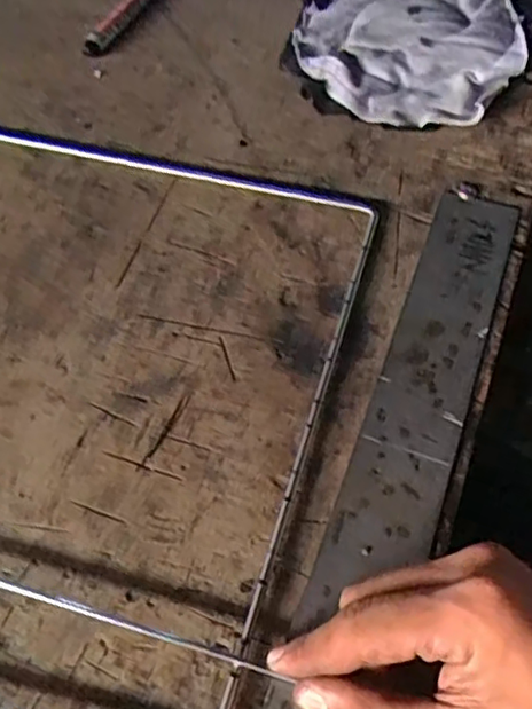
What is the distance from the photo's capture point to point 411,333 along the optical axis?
36.6cm

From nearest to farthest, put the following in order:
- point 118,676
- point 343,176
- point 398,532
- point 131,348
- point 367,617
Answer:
point 367,617
point 118,676
point 398,532
point 131,348
point 343,176

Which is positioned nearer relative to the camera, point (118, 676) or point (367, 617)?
point (367, 617)

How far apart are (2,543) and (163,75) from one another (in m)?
0.327

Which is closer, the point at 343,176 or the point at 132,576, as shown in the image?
the point at 132,576

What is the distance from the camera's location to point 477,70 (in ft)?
1.523

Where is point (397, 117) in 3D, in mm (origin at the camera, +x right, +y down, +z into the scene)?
(83, -149, 458)

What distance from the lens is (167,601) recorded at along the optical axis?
0.294 meters

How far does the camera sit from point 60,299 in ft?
1.256

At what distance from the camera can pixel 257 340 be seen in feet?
1.203

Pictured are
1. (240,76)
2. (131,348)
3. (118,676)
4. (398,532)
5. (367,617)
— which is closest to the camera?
(367,617)

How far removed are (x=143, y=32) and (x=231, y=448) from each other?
32.7 centimetres

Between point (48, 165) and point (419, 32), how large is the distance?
0.828 feet

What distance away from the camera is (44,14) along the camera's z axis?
1.756 feet

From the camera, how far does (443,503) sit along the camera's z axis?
0.316 m

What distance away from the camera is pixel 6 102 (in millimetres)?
478

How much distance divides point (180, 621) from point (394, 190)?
0.889ft

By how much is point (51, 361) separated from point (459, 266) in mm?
221

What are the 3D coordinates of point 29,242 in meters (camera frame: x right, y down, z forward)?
(-0.133, -0.063, 0.406)

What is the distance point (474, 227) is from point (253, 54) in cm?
20.2

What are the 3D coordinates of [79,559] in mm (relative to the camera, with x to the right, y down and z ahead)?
(-81, 89, 305)

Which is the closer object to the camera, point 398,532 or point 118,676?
point 118,676

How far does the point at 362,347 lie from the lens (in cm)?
36.5
